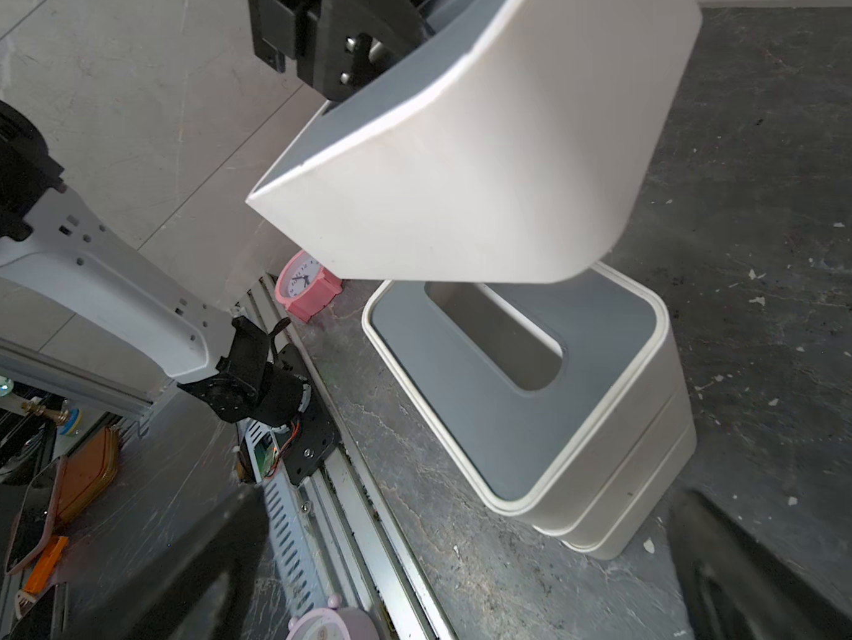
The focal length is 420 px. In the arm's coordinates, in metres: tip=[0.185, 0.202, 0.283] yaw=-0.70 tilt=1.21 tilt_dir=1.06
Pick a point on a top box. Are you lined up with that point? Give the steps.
Top box: at (501, 133)
Where the gripper would land if lowered vertically: (653, 601)
Gap right in the picture ≈ 0.028 m, after correcting for the viewing angle (in raw pixels, the point is left of the landing spot)
Gap up in the picture ≈ 0.058 m
Picture right, in the arm's axes = (cos(yaw), sin(yaw)) = (cos(-0.70), sin(-0.70)) = (0.765, -0.644)
Picture up, in the arm's axes = (-sin(yaw), cos(yaw)) = (0.644, 0.765)
Move = gap right × picture right + gap up × picture up = 0.028 × (0.765, -0.644) + 0.058 × (0.644, 0.765) = (0.059, 0.026) m
New position = tip + move = (0.185, 0.202) + (0.059, 0.026) = (0.244, 0.228) m
Distance to move = √(0.059² + 0.026²) = 0.064 m
Lined up (within 0.02 m)? 0.064 ≥ 0.02, so no
